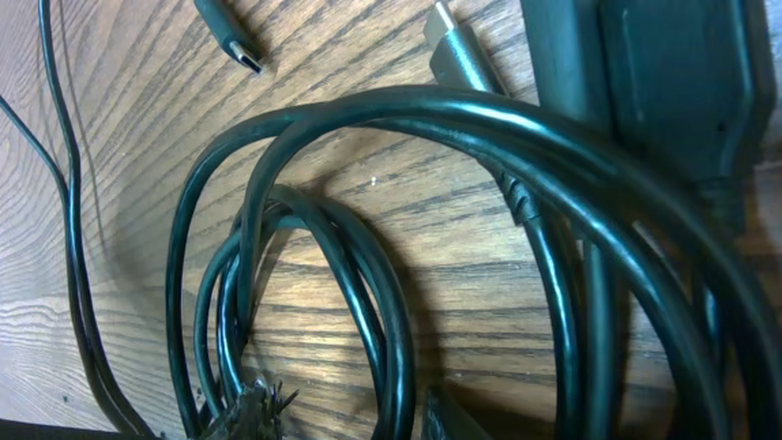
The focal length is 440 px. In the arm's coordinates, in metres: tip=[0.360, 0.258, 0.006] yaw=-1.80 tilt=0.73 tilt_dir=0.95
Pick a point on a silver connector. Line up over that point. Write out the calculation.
Silver connector: pixel (439, 26)
Where the gripper would land: (370, 395)
Error right in the picture: about 0.009 m
Error up in the picture: about 0.078 m
Picture right, in the arm's axes = (cos(yaw), sin(yaw)) = (cos(-1.80), sin(-1.80)) = (-0.227, -0.974)
Picture up, in the arm's axes = (-sin(yaw), cos(yaw)) = (0.974, -0.227)
Move = error right * picture right + error up * picture up = 0.009 * (-0.227, -0.974) + 0.078 * (0.974, -0.227) = (0.074, -0.026) m
New position = tip + move = (0.360, 0.258) + (0.074, -0.026) = (0.434, 0.232) m
Length of the move = sqrt(0.074^2 + (-0.026)^2) = 0.078 m
Lined up before moving (within 0.02 m)? 0.078 >= 0.02, so no
